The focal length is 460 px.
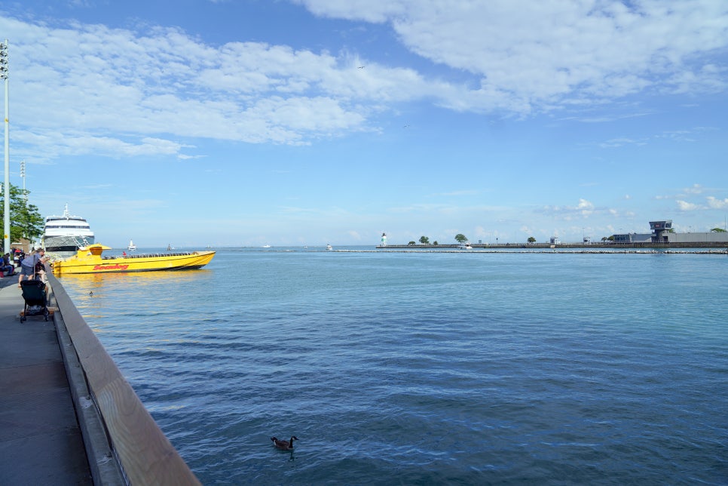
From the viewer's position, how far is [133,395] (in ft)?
10.5

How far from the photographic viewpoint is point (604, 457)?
736 cm

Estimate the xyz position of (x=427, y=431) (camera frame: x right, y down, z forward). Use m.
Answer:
(1.15, 3.41, 8.36)

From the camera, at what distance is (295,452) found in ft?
24.7

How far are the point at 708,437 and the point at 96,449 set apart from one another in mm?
9358

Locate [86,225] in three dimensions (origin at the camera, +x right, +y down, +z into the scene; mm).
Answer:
(-47507, -3030, 78875)

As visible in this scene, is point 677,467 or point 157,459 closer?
point 157,459

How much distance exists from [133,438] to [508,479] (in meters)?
5.85

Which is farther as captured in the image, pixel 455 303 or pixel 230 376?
pixel 455 303

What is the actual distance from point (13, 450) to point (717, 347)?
18.1 metres

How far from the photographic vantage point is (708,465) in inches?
281

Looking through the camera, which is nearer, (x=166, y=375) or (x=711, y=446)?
(x=711, y=446)

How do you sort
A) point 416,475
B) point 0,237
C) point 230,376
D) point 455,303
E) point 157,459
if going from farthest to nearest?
point 0,237 → point 455,303 → point 230,376 → point 416,475 → point 157,459

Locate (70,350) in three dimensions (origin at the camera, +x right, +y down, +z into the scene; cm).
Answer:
(-480, 176, 754)

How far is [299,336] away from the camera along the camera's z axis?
1705 centimetres

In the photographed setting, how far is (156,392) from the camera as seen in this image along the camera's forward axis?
1044cm

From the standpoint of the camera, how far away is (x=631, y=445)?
779 cm

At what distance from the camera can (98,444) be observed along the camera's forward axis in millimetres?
3943

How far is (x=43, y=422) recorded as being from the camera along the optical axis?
5.11m

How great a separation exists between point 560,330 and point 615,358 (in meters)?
4.62

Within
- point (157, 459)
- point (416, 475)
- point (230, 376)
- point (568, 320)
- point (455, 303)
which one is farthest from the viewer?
point (455, 303)

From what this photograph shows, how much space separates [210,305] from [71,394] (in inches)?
842

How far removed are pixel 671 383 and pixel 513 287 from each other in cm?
2664
